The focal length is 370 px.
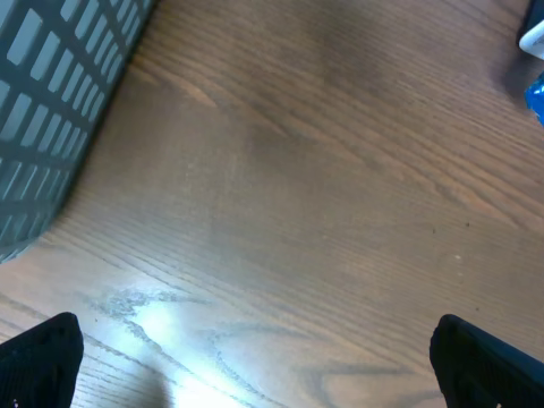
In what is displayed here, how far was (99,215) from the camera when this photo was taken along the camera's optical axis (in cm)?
34.7

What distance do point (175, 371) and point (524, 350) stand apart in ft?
1.214

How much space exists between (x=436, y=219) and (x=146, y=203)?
0.298 m

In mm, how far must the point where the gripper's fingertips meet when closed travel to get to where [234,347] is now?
291

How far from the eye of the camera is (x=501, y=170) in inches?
15.98

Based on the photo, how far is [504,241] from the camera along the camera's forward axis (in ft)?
1.328

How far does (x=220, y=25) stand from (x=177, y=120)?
0.348 feet

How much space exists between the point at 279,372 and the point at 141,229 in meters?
0.198

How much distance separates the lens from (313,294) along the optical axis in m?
0.375

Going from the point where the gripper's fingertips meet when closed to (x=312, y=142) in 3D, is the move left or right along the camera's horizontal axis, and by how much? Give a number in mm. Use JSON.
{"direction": "right", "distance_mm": 46}

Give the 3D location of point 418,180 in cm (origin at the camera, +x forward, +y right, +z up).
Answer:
(39.2, 15.3, 2.4)

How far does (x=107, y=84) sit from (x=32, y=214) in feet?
0.397

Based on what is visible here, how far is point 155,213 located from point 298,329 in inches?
7.22

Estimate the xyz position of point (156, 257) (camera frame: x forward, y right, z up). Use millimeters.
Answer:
(354, -113, -53)

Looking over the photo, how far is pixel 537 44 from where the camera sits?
397 millimetres

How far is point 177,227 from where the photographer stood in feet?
1.172

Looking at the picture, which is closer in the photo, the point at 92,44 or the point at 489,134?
the point at 92,44

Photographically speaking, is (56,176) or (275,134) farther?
(275,134)

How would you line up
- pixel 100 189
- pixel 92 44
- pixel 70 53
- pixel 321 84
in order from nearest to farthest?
pixel 70 53 → pixel 92 44 → pixel 100 189 → pixel 321 84

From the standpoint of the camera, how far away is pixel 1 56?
0.157 m

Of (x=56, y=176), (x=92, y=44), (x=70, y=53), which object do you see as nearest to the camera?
(x=70, y=53)

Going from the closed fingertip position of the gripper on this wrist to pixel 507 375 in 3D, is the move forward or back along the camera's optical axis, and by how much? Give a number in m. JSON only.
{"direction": "back", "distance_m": 0.026}

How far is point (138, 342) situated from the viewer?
1.152 feet

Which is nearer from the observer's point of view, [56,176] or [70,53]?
[70,53]

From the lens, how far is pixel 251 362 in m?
0.366

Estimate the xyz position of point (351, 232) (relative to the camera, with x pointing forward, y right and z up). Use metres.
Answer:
(0.381, 0.081, -0.030)

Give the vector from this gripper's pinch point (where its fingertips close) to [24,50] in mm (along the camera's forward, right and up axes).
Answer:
(75, -114, 108)
